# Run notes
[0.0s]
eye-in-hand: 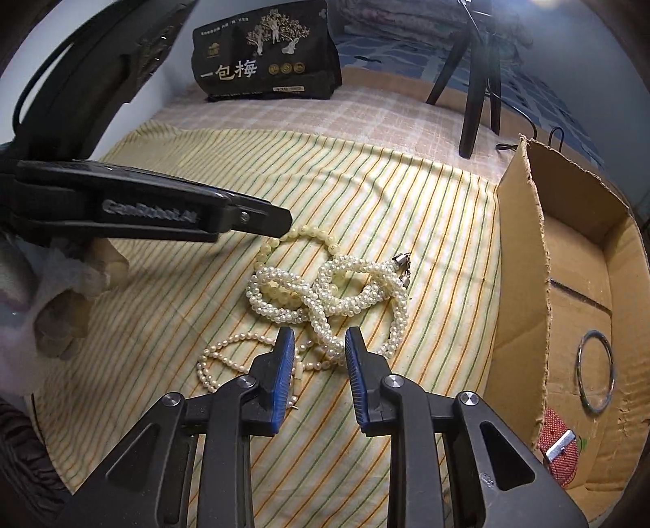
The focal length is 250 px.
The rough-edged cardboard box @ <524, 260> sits 10.7 centimeters from the camera.
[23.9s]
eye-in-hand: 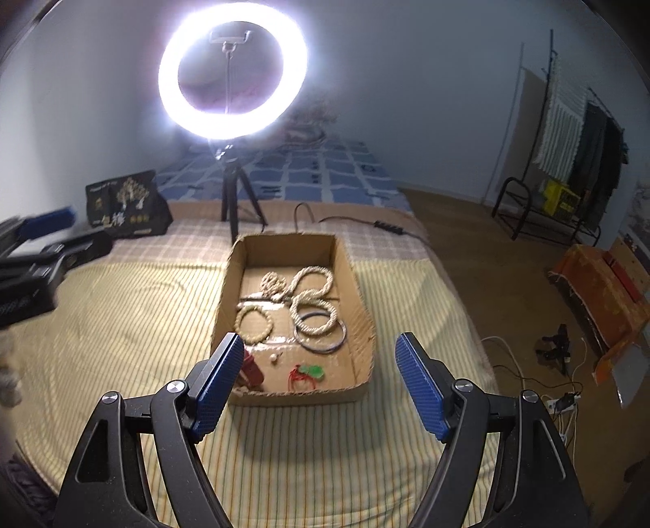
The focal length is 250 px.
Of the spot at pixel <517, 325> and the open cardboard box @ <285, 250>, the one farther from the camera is the spot at pixel <517, 325>.
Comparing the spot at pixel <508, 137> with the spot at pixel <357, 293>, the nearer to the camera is the spot at pixel <357, 293>.
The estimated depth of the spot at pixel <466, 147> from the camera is 148.5 centimeters.
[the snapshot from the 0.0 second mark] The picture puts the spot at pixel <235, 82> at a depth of 28.8 centimeters.
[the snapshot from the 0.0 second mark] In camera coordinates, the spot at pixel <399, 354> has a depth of 13.0 centimeters.
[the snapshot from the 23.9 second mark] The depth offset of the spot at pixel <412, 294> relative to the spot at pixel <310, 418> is 15.7 centimeters.
